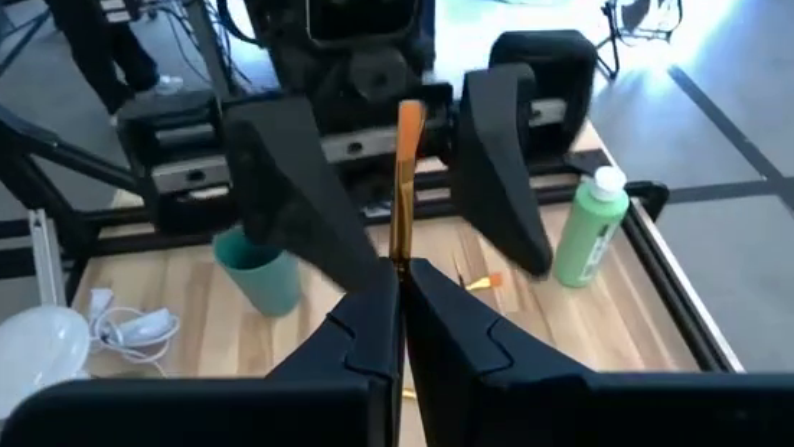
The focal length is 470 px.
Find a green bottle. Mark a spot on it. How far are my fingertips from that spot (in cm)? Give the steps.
Where the fingertips would meet: pixel (411, 281), depth ≈ 10.9 cm
Green bottle: pixel (591, 241), depth ≈ 49.3 cm
Forward = object depth − fingertip depth = 49.3 − 10.9 = 38.4 cm
Right of the fingertips ≈ 22.8 cm
Down from the fingertips ≈ 2.4 cm
Distance = √(forward² + right² + down²) = √(38.4² + 22.8² + 2.4²) = 44.7 cm
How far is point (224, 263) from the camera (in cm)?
49.6
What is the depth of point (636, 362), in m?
0.493
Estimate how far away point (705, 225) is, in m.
1.638
